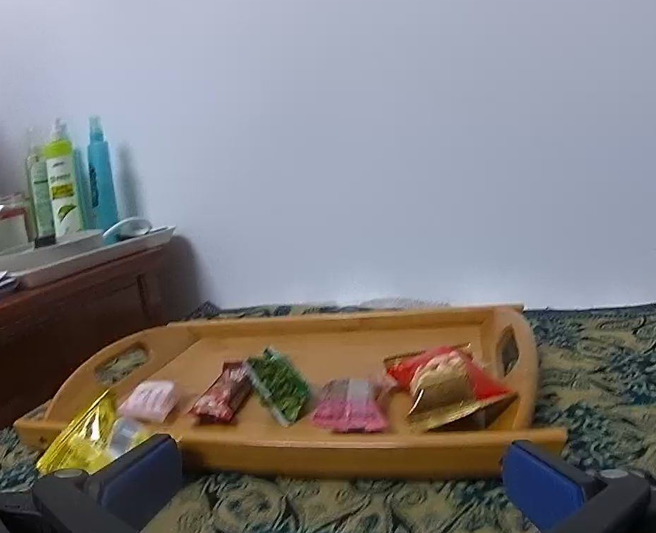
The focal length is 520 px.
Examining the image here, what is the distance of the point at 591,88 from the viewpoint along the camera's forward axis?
21.80 inches

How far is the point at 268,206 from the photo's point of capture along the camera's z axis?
0.737 meters

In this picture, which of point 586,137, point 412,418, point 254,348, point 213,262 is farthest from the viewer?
point 213,262

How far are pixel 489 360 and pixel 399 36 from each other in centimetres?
44.0

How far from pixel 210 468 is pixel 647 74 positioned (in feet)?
2.053

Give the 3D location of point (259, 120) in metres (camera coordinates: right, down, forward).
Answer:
(-0.096, -0.206, 0.715)

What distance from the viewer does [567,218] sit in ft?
1.963

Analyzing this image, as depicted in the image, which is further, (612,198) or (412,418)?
(612,198)

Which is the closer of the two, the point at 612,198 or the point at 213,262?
the point at 612,198

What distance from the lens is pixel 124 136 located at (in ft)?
2.628

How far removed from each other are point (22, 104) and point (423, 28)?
766 millimetres

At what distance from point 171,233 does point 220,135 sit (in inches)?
6.47

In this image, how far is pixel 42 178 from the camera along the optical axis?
0.759 m

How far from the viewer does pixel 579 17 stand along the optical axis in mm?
538

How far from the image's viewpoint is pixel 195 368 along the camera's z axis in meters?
0.466

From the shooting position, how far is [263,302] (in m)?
0.772

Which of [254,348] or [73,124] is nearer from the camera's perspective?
[254,348]

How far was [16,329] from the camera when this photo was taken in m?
0.484

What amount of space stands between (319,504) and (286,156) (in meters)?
0.537

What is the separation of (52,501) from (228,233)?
708 mm

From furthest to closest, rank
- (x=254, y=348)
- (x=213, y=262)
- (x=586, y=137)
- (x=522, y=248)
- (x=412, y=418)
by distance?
(x=213, y=262)
(x=522, y=248)
(x=586, y=137)
(x=254, y=348)
(x=412, y=418)

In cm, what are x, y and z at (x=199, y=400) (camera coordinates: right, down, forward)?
(-9.0, 9.2, 34.9)

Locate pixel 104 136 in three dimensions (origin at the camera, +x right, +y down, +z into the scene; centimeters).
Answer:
(-35.2, -21.1, 76.0)
